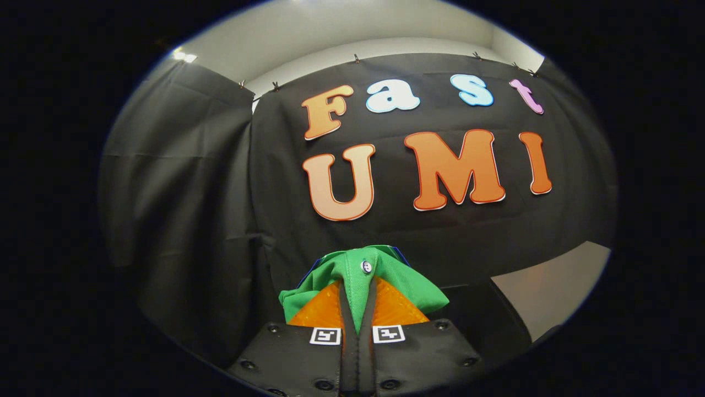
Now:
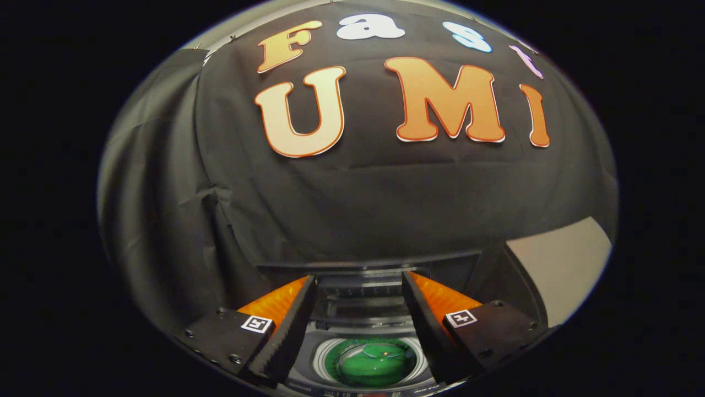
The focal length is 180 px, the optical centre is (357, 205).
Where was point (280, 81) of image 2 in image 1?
[323, 151]
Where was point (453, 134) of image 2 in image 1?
[458, 201]
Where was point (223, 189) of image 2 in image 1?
[268, 236]
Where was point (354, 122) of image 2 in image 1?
[381, 195]
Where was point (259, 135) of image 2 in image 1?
[304, 197]
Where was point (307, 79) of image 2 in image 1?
[345, 154]
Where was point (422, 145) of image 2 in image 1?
[434, 213]
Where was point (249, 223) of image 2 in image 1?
[284, 268]
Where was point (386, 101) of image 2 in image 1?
[406, 177]
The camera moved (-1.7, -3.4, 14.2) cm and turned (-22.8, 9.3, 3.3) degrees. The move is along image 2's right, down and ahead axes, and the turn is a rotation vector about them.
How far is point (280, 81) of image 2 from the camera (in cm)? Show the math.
Match in image 1: (323, 151)
Lens distortion: too large to triangulate
Depth by eye ≈ 43.6 cm
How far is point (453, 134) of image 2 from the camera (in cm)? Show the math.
Match in image 1: (458, 201)
Lens distortion: too large to triangulate
Depth by eye ≈ 44.6 cm
